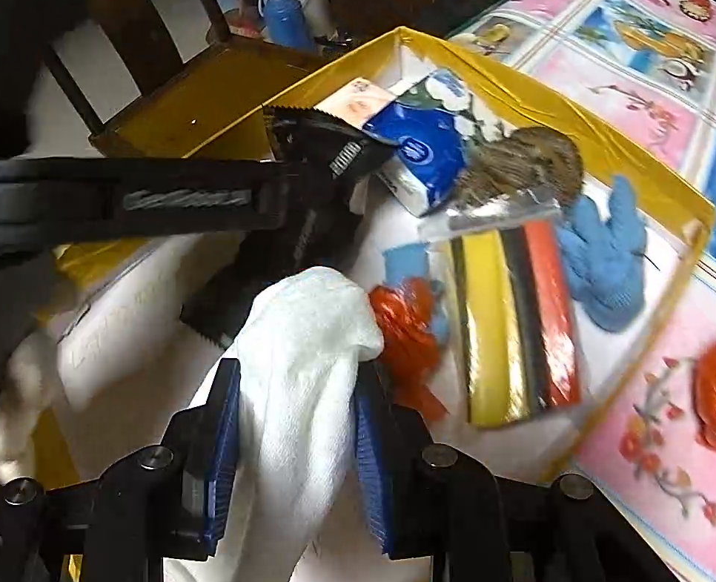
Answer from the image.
Tell me the depth offset from pixel 562,203 to pixel 481,139.
A) 33 millimetres
B) 14 millimetres
C) 21 millimetres
D) 50 millimetres
A
For this image, determine the depth of pixel 336,251.
A) 441 millimetres
B) 228 millimetres
B
Which sits further from the lens, pixel 418,58 or pixel 33,228?
A) pixel 418,58
B) pixel 33,228
A
Pixel 333,561 or pixel 134,368, farther from camera?
A) pixel 333,561
B) pixel 134,368
B
Estimate, in the real 3D scene, the distance from pixel 562,203 to pixel 481,139.
A) 34 millimetres
B) 19 millimetres
C) 10 millimetres
D) 61 millimetres
D
